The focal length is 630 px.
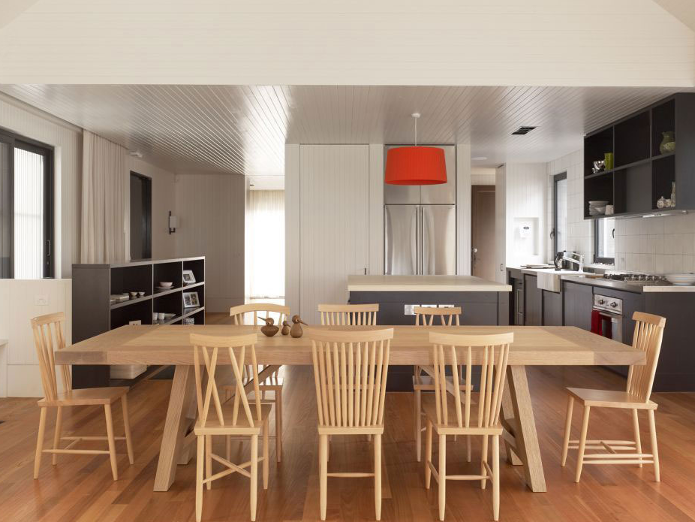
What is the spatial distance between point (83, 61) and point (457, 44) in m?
2.88

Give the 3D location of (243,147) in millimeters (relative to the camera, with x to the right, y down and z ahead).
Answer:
(-1347, -1474, 8050)

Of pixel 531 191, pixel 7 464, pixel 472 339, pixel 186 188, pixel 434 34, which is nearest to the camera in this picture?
pixel 472 339

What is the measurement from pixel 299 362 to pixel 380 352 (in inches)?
18.5

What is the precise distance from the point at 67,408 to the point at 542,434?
352 cm

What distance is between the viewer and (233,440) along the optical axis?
13.4 feet

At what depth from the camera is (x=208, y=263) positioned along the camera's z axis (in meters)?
11.6

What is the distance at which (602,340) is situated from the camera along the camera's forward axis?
357 centimetres

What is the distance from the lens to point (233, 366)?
2.91m

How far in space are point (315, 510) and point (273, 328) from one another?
101cm

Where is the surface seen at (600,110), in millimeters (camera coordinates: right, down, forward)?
(2346, -1402, 5723)

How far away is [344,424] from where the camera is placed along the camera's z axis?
3017 millimetres

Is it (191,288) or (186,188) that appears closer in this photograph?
(191,288)

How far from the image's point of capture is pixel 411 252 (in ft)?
26.1

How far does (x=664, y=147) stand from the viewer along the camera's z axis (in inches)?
213

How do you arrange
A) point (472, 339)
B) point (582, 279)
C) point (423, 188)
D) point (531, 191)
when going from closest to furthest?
point (472, 339) < point (582, 279) < point (423, 188) < point (531, 191)

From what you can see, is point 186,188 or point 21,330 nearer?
point 21,330

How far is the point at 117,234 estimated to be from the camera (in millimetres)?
7656

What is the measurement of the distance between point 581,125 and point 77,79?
487 centimetres

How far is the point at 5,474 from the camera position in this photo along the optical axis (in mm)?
3519

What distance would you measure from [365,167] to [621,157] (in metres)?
3.01

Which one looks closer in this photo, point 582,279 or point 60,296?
point 60,296

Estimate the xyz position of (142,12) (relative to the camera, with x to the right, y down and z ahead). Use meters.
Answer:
(-1.57, -1.91, 4.71)
